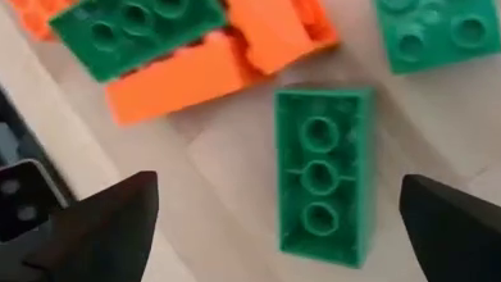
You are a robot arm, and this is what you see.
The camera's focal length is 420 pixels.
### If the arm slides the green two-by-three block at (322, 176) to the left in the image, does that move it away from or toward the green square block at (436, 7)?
Away from.

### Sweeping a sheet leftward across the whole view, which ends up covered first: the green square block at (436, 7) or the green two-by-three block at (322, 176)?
The green square block.

